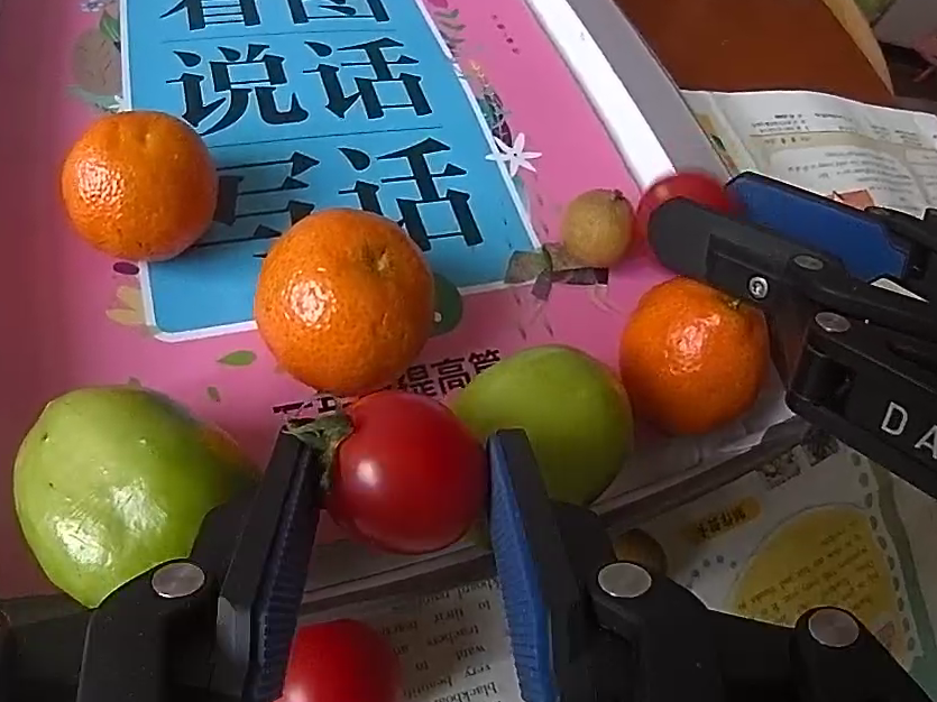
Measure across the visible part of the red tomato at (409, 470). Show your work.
Real span ≈ 2.7 cm
Opposite edges: (398, 553), (420, 396)
Span in the image = √((420 − 398)² + (553 − 396)²) = 159 px
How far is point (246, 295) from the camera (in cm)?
17.5
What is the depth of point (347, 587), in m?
0.120
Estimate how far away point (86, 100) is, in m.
0.194
